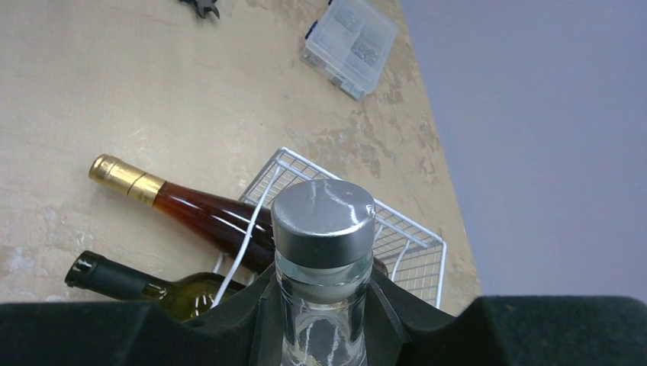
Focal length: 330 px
Query: Width of the silver cap near (324, 207) please. Report lengths in centimetres. No need to be exact.
Result: 3 centimeters
Query: How long would a straight line from the silver cap near (324, 207) to the green bottle near (185, 296) be?
A) 42 centimeters
B) 14 centimeters
C) 24 centimeters
Result: C)
Query: If you measured from the camera, would the silver cap near (324, 207) or the green bottle near (185, 296) be closer?
A) the green bottle
B) the silver cap
Result: B)
Query: For the box near (349, 38) and the rack near (410, 248), whose distance to the camera is larger?
A) the box
B) the rack
Result: A)
